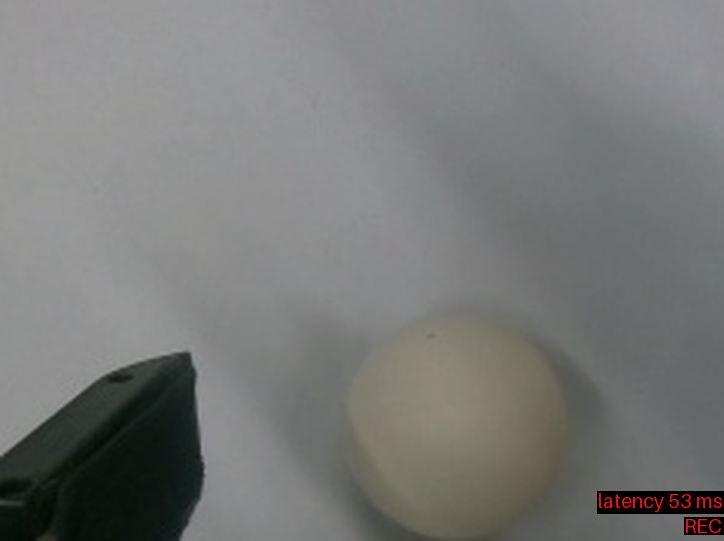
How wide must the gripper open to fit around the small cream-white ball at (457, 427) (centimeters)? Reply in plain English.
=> That'd be about 3.8cm.
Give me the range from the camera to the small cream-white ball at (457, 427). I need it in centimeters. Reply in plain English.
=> It's roughly 10.5cm from the lens.
